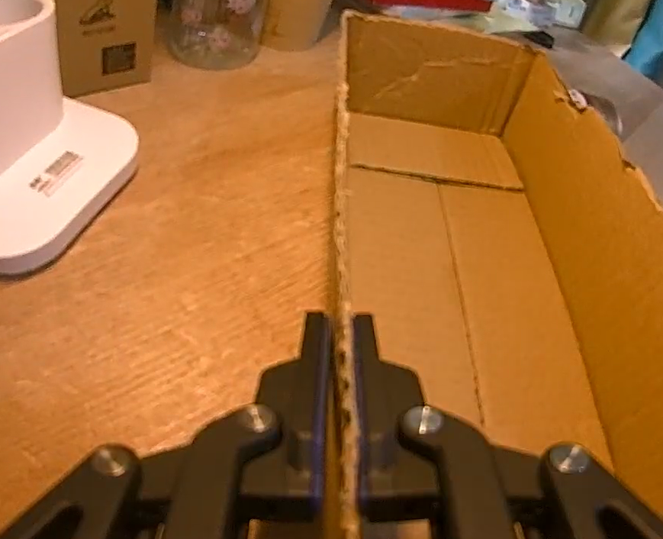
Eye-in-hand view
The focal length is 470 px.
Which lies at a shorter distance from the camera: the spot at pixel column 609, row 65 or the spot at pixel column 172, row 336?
The spot at pixel column 172, row 336 is nearer the lens.
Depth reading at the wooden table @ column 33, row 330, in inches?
Close to 5.5 inches.
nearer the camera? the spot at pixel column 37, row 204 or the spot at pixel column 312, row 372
The spot at pixel column 312, row 372, I think.
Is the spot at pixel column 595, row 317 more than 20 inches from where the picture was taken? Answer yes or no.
no
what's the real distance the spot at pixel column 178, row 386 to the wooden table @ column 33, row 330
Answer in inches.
Approximately 2.2 inches.
